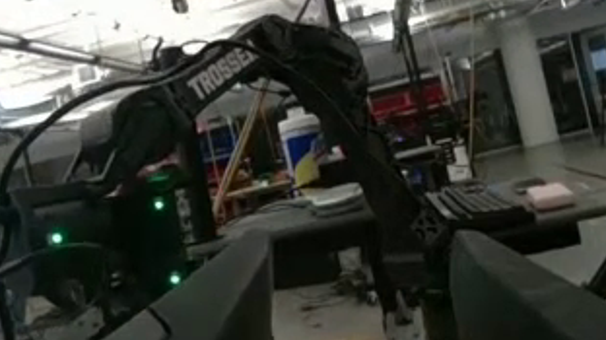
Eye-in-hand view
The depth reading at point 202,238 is 4.1 ft.
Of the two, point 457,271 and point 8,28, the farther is point 8,28.
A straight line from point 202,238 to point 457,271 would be 3.8 ft long.
